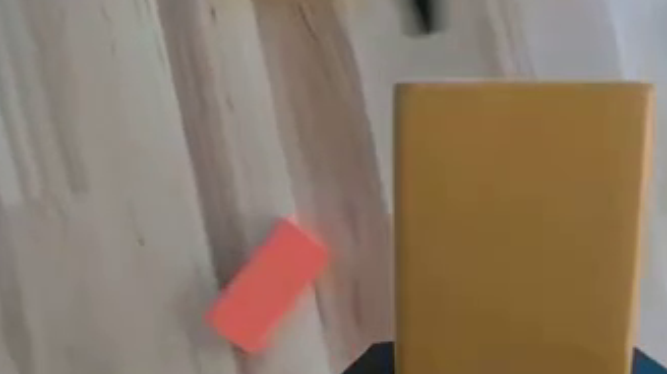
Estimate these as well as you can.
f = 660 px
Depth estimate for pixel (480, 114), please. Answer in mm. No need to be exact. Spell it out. seventy-five millimetres
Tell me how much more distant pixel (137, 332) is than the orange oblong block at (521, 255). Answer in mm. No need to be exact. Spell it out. two hundred forty-seven millimetres
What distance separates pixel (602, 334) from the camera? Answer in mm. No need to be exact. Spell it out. seventy-five millimetres
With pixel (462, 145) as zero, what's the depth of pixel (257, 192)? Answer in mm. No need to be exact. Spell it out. two hundred fifty-four millimetres
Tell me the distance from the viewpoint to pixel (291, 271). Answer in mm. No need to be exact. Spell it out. three hundred ten millimetres
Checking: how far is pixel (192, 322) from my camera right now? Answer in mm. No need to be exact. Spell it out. three hundred twenty-three millimetres
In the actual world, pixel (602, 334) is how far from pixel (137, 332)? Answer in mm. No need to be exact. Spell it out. two hundred eighty-two millimetres
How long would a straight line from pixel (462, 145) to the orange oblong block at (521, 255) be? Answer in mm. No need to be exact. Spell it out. fifteen millimetres
